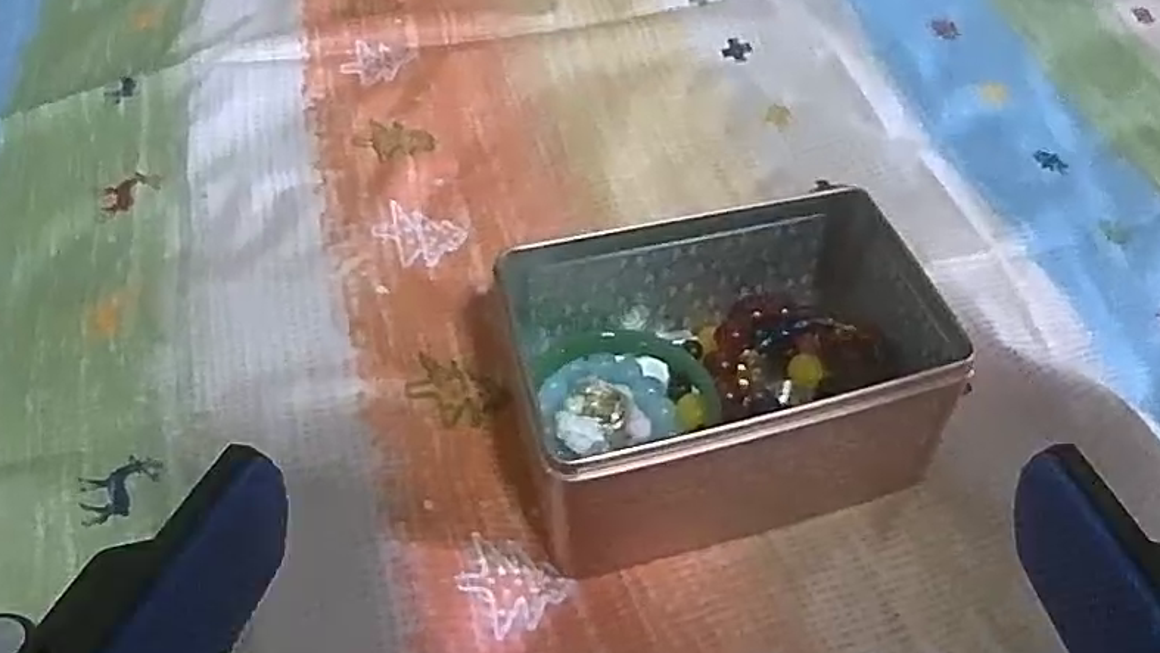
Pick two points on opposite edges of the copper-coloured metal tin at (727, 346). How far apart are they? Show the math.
True size ≈ 11.3 cm
Edge pixels: (695, 217), (775, 530)
Size in pixels = sqrt((775 - 695)^2 + (530 - 217)^2) = 323 px
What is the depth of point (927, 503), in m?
0.30
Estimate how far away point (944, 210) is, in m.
0.41
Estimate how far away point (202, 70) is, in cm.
45.0
